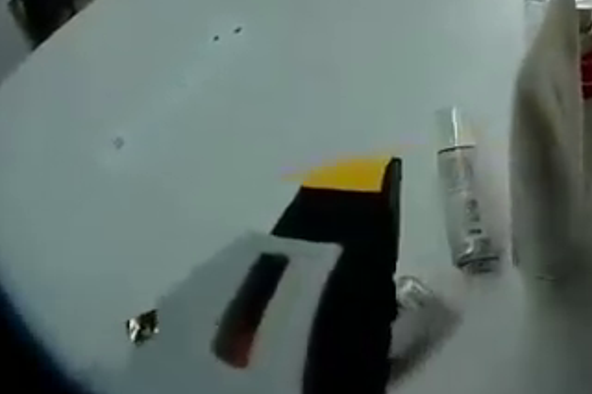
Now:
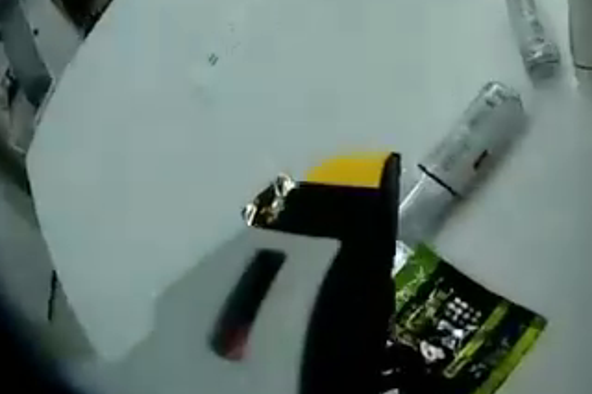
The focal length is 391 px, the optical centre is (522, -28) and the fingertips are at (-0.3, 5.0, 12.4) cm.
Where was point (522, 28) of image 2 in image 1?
[454, 208]
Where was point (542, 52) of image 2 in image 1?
[477, 247]
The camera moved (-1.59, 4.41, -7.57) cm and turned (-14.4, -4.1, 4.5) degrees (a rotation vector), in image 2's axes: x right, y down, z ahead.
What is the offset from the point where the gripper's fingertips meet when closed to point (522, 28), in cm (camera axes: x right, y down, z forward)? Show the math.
Same point in image 1: (454, 208)
Lens distortion: too large to triangulate
Depth ≈ 30.5 cm
Right of the camera = (x - centre x) · depth / focal length = (522 - 522) · 30.5 / 391 = 0.0 cm
Down from the camera = (y - centre y) · depth / focal length = (28 - (-28)) · 30.5 / 391 = 4.4 cm
Offset = (right, down, depth) - fingertips = (0.0, 4.4, 30.5) - (-0.3, 5.0, 12.4) = (0.3, -0.6, 18.1) cm
Between the fingers? no
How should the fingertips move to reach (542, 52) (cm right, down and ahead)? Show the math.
Same point in image 1: (477, 247)
Lens distortion: too large to triangulate
Depth ≈ 28.2 cm
Right of the camera = (x - centre x) · depth / focal length = (542 - 522) · 28.2 / 391 = 1.4 cm
Down from the camera = (y - centre y) · depth / focal length = (52 - (-28)) · 28.2 / 391 = 5.8 cm
Offset = (right, down, depth) - fingertips = (1.4, 5.8, 28.2) - (-0.3, 5.0, 12.4) = (1.7, 0.8, 15.8) cm
Between the fingers? no
